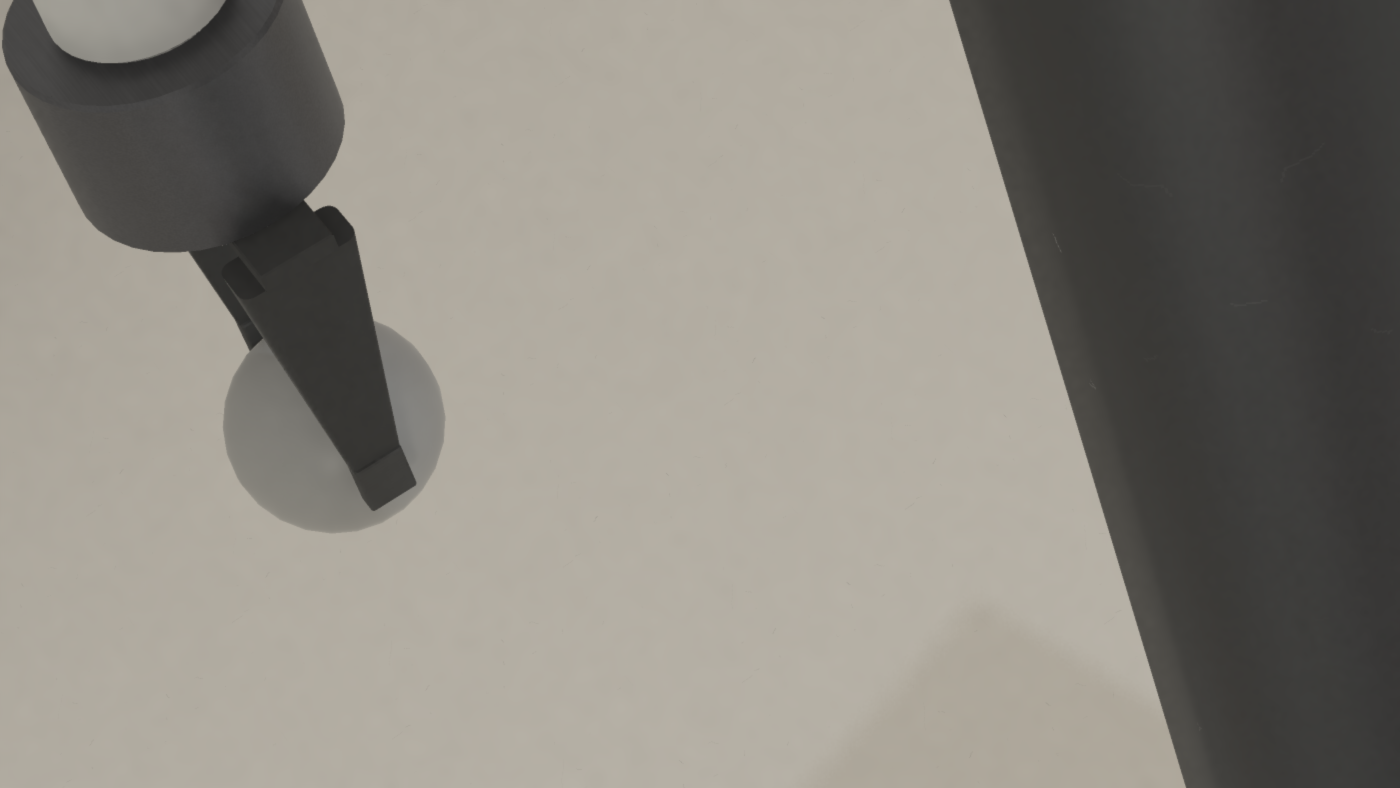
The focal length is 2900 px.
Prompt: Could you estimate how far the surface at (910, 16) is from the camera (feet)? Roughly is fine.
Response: Approx. 8 ft.

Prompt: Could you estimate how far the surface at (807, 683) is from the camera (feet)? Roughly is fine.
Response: Approx. 6 ft.

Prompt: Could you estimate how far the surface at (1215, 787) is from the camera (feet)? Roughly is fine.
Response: Approx. 2 ft.

